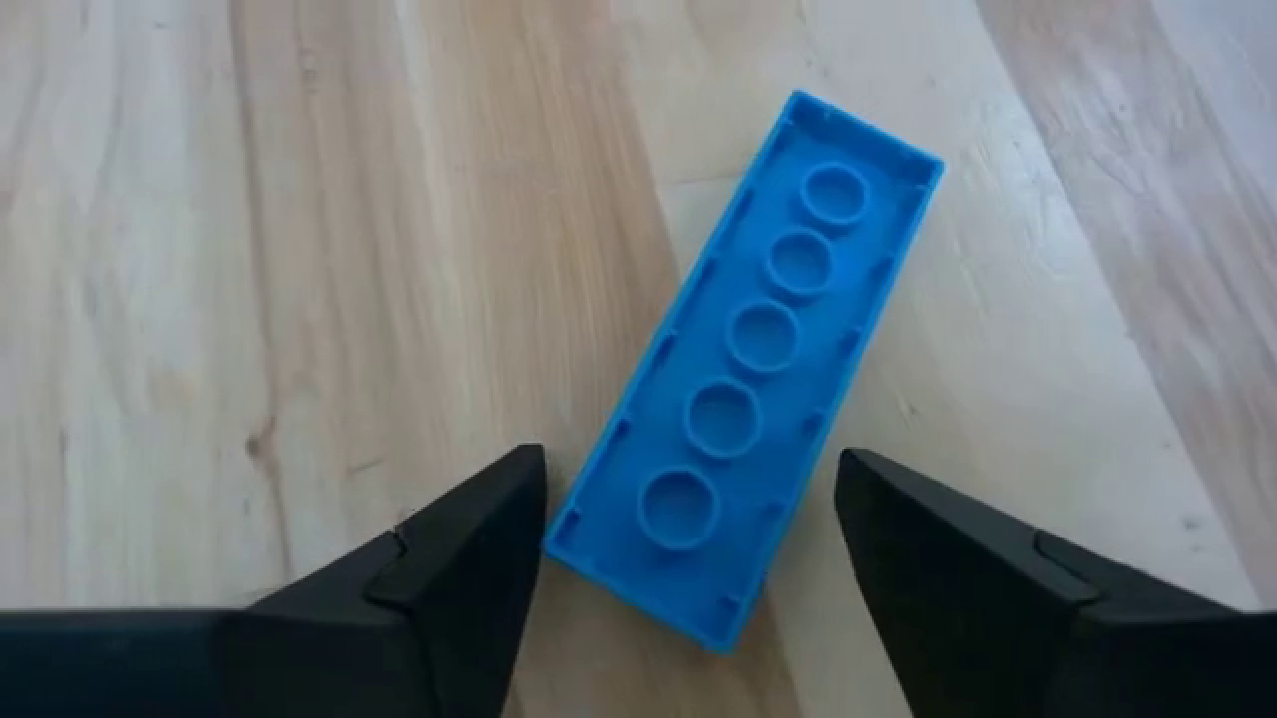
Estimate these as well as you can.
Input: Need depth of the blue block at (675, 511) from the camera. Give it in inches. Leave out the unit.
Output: 3.6
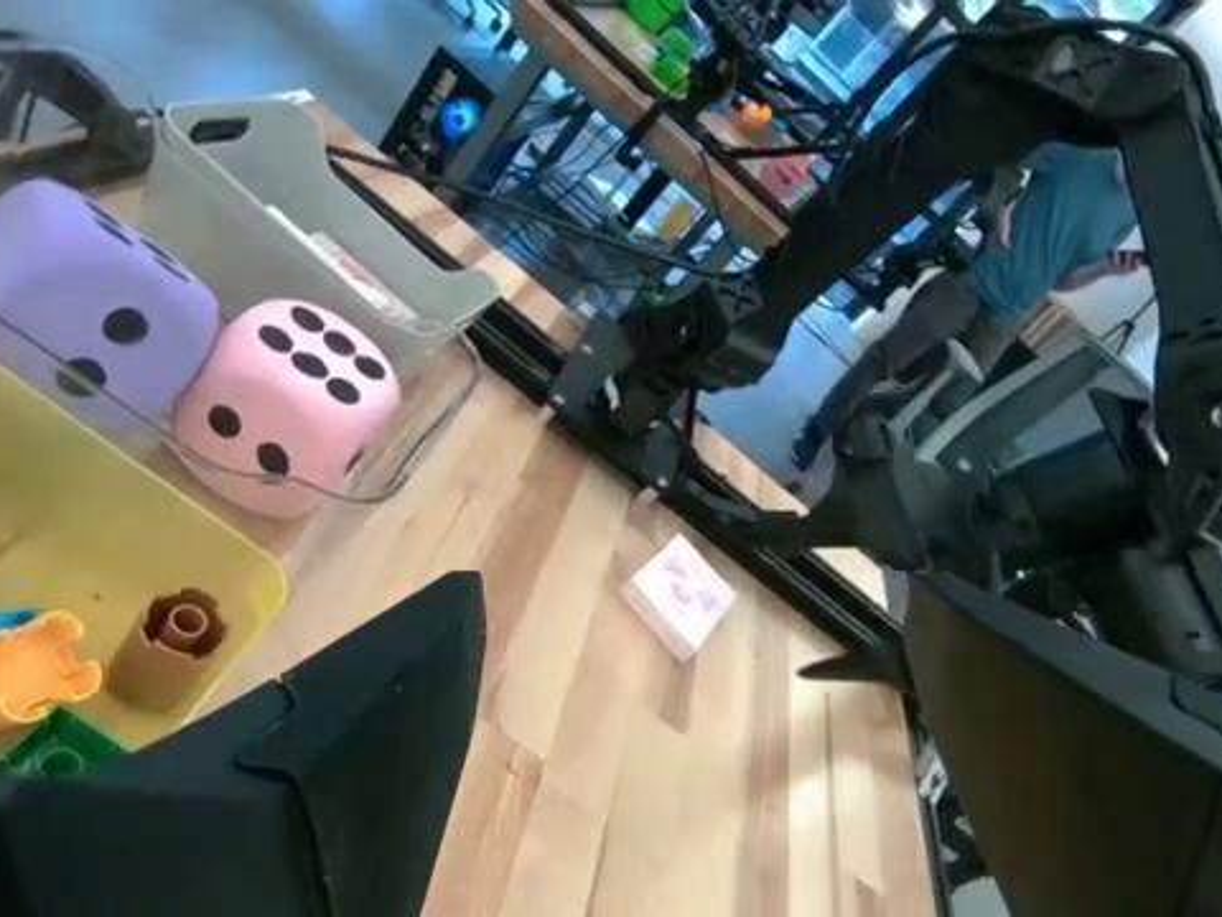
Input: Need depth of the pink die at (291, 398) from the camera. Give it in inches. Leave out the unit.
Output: 14.7
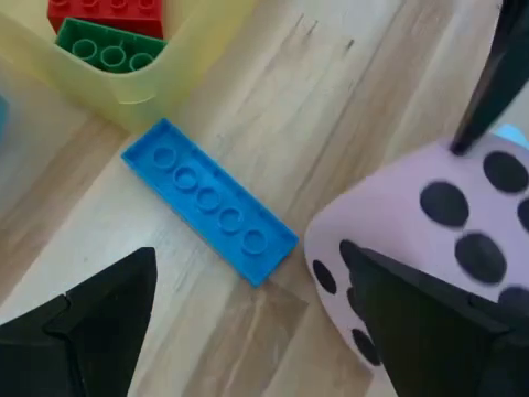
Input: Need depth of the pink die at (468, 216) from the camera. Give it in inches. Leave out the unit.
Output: 4.8
